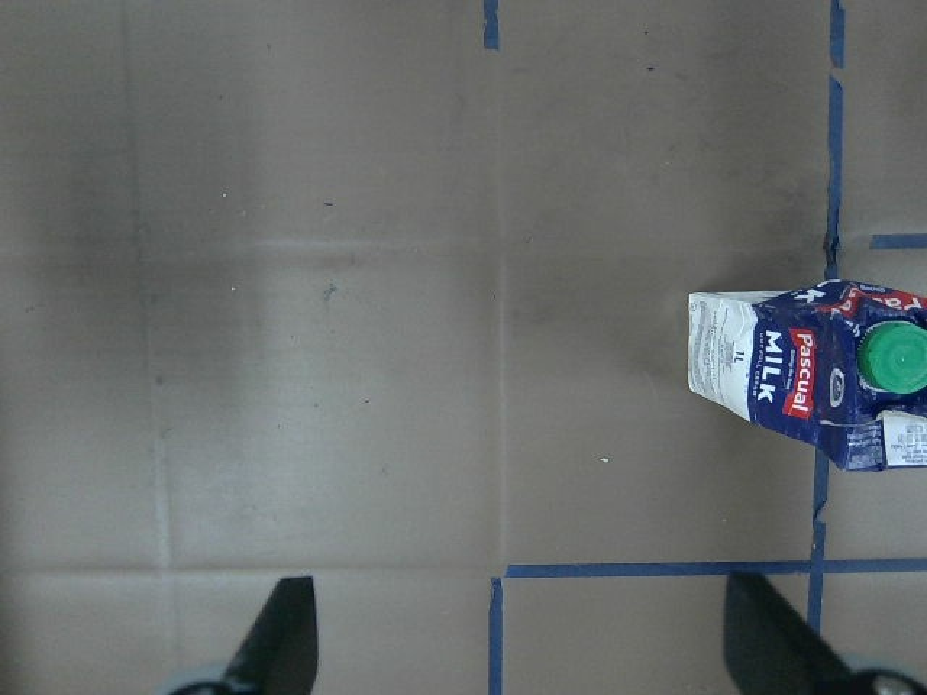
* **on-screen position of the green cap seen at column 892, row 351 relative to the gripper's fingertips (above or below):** Above.
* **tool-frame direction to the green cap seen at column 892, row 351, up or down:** Up.
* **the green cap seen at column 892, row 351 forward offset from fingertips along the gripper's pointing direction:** 13.3cm.
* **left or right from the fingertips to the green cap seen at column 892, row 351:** Right.
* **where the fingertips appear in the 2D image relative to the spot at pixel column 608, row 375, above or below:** Below.
